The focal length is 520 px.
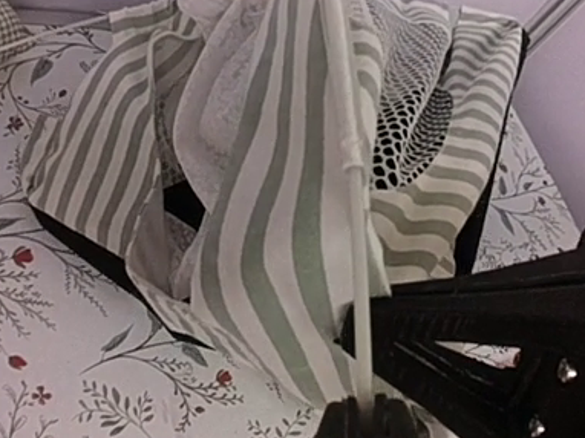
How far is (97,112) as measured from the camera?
306 millimetres

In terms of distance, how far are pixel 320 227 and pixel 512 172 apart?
23.10 inches

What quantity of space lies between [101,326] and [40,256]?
0.066 meters

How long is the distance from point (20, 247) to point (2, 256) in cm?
1.5

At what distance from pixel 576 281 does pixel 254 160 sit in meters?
0.098

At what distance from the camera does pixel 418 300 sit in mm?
139

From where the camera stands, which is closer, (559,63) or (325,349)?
(325,349)

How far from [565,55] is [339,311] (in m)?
0.735

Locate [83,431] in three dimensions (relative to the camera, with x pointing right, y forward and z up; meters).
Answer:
(-0.137, 0.305, -0.138)

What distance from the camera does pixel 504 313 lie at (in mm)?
123

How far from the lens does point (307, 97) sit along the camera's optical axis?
0.131m

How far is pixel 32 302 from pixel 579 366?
0.330 metres

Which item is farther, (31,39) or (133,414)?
(31,39)

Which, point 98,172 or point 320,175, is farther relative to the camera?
point 98,172

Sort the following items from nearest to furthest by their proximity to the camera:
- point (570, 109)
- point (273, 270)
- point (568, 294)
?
point (568, 294) < point (273, 270) < point (570, 109)

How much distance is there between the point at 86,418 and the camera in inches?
12.20

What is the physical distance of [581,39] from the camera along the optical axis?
66.6cm

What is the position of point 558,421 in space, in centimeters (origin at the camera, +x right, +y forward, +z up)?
(6.9, 12.1, -5.7)

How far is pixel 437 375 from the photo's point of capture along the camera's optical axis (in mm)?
146

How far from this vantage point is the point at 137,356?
345mm

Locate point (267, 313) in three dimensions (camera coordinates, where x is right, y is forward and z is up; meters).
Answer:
(-0.008, 0.150, -0.027)

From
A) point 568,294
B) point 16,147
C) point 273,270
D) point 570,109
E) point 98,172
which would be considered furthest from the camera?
point 570,109

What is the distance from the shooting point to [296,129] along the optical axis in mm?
136
